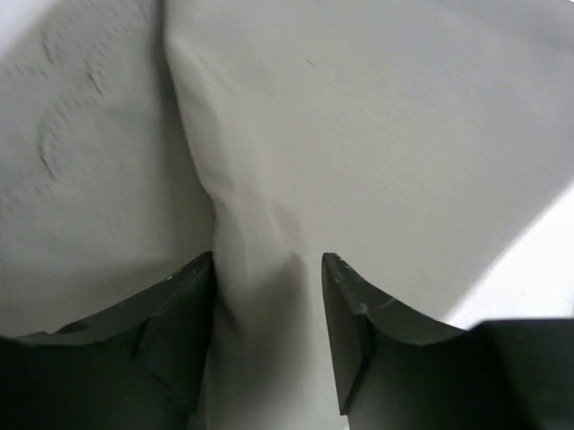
> Which one is less deep in the scene, the spot at pixel (x=124, y=387) or the spot at pixel (x=256, y=197)?
The spot at pixel (x=124, y=387).
> Is the spot at pixel (x=123, y=235) nearer the camera than the placemat at (x=391, y=131), or is it the reverse?
The spot at pixel (x=123, y=235) is nearer.
> From where this photo was taken, how far away is the spot at pixel (x=260, y=124)? No need to be exact.
Approximately 0.17 meters.
> nearer the camera? the spot at pixel (x=141, y=332) or the spot at pixel (x=287, y=130)
The spot at pixel (x=141, y=332), by the look of it.
> i need the depth for the spot at pixel (x=363, y=399)
No need to be exact.
Depth: 0.08 meters.
> The placemat at (x=391, y=131) to the spot at pixel (x=256, y=197), how far? No need to be exact.
0.10 meters
